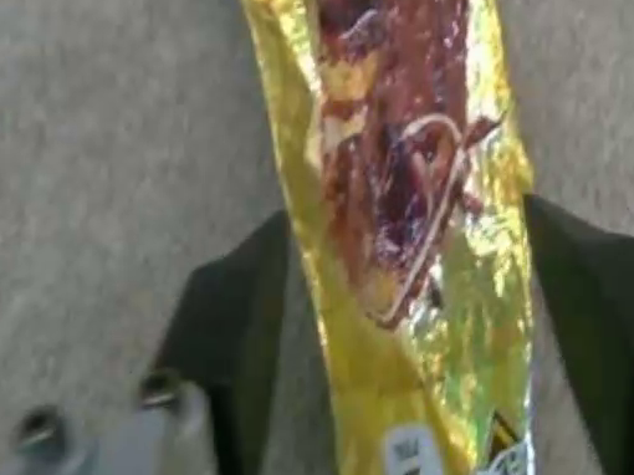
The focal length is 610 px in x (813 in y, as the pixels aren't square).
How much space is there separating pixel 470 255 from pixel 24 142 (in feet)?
0.389

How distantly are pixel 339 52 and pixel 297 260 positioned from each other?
1.67 inches

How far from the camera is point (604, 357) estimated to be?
3.71 inches

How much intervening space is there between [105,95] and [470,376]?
11.1 cm

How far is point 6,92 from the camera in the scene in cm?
16.8

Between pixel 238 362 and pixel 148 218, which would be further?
pixel 148 218

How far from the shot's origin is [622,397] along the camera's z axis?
8.9cm

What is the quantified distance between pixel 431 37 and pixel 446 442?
7.7cm

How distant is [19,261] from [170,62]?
5.5 cm

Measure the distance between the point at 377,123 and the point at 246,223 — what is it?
4.0cm

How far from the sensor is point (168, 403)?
0.084 meters

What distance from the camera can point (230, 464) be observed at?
0.089 m

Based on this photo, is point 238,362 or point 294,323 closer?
point 238,362

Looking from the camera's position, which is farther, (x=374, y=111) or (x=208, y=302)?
(x=374, y=111)

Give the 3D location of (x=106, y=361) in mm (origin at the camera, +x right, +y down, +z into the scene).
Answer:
(-52, 23, 159)

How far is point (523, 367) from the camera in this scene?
0.150m

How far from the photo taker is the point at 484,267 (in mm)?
151

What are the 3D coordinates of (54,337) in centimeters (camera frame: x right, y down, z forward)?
(-6.5, 1.8, 16.0)

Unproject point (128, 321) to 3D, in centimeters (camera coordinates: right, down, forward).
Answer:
(-4.7, 1.6, 16.1)

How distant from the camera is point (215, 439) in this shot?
8.7 centimetres

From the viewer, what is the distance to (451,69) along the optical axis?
158 mm
